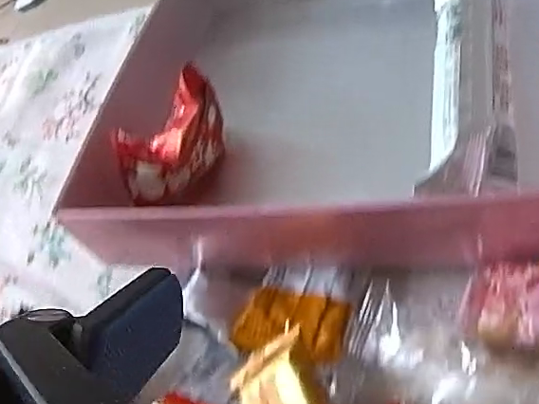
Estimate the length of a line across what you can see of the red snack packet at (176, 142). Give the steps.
True size ≈ 6.2 cm
Opposite edges: (127, 190), (218, 102)
Apparent size = √((218 - 127)² + (190 - 102)²) = 127 px
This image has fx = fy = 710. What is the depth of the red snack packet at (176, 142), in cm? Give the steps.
Distance from the camera = focal length × true size / apparent size = 710 × 6.2 / 127 = 34.7 cm
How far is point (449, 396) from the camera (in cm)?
23.2
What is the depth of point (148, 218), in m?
0.284
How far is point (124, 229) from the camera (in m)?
0.295
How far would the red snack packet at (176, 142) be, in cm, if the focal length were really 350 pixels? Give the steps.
Distance from the camera = focal length × true size / apparent size = 350 × 6.2 / 127 = 17.1 cm
